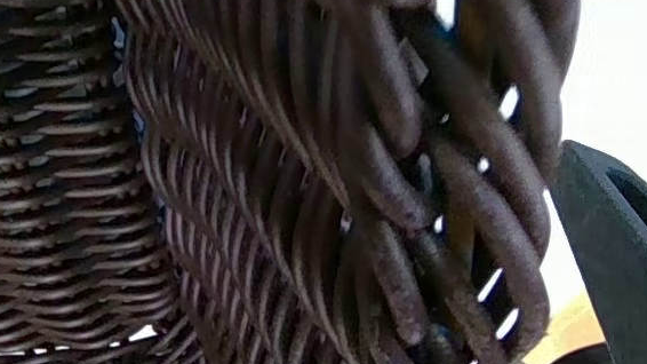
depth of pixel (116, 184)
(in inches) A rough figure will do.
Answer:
Estimated at 6 inches.
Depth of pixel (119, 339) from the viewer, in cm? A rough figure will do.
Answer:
Close to 18 centimeters.
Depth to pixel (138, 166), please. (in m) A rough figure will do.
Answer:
I'd estimate 0.16 meters.
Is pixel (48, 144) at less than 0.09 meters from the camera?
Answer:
Nope
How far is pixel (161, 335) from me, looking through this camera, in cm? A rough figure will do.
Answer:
Its depth is about 18 centimeters.
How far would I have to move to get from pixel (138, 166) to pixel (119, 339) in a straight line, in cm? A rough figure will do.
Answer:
Approximately 5 centimeters.
